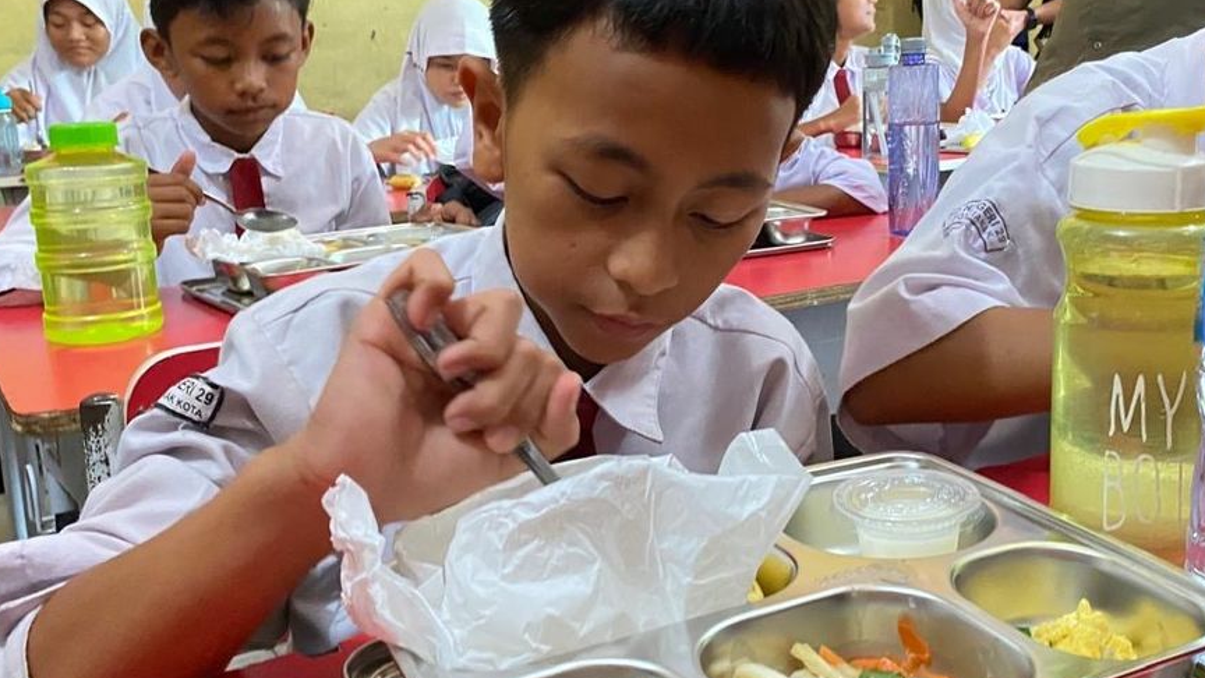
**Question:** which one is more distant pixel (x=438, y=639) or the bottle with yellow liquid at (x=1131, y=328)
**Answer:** the bottle with yellow liquid at (x=1131, y=328)

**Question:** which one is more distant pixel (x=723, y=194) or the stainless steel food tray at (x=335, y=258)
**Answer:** the stainless steel food tray at (x=335, y=258)

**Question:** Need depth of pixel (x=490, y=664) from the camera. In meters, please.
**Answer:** approx. 0.563 meters

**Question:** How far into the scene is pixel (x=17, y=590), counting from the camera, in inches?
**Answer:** approx. 25.8 inches

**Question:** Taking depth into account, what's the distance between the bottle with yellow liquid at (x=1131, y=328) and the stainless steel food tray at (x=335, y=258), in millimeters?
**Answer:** approx. 808 millimeters

